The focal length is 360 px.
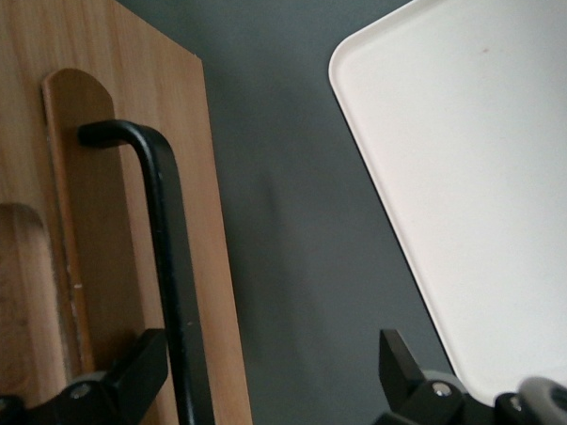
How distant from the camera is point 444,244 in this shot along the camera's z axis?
1.138ft

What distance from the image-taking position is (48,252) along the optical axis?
0.12 meters

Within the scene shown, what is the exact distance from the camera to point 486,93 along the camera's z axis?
0.33 meters

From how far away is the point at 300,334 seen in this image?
0.40m

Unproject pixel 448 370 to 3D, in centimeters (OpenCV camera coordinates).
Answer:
(16.4, 15.7, 35.2)

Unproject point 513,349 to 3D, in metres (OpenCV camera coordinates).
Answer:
(0.217, 0.129, 0.334)

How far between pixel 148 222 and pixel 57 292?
0.06 meters

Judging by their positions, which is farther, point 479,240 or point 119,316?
point 479,240

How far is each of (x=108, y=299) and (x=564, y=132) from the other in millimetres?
375

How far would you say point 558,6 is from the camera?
30.8 cm

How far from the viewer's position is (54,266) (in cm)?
12.0

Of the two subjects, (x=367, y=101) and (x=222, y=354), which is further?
(x=367, y=101)

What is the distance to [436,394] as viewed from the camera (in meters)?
0.09

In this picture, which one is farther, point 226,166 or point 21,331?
point 226,166

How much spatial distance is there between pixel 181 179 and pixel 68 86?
0.08m

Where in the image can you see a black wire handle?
[171, 268]

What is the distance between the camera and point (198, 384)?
12.8cm

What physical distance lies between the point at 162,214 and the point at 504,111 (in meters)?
0.33
